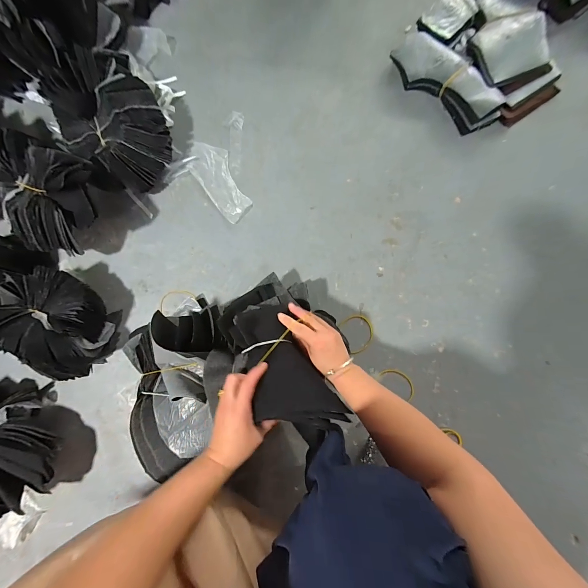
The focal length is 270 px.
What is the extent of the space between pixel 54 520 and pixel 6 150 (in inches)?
29.87

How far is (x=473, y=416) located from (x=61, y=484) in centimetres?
83.9

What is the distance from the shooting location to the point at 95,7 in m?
0.580

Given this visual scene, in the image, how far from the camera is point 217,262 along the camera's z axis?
1.967 feet

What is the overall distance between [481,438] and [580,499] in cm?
19.9

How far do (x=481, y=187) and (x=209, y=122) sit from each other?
636 mm

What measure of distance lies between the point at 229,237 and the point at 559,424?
30.00 inches

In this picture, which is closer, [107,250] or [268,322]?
[268,322]

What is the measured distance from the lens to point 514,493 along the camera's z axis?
1.650 ft

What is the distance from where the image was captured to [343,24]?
2.140 feet

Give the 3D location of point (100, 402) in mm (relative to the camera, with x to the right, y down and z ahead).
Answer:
(-408, 227, 569)

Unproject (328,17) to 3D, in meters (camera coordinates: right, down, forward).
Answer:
(0.083, -0.668, 0.654)

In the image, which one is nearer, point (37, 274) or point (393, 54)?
point (37, 274)

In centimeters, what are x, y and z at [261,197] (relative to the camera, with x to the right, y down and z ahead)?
(-7.4, -21.7, 61.0)

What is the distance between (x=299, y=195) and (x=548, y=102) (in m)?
0.594

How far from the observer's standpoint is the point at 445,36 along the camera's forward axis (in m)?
0.593

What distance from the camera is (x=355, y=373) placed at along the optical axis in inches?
16.53

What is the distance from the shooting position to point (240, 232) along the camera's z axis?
0.604 meters

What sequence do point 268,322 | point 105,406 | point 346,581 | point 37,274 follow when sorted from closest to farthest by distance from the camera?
point 346,581, point 268,322, point 37,274, point 105,406

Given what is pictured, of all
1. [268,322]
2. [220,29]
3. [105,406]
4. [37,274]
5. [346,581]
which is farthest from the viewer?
[220,29]

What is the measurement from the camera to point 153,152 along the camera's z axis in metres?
0.573

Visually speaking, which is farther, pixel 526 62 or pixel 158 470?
pixel 526 62

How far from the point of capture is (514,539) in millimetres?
230
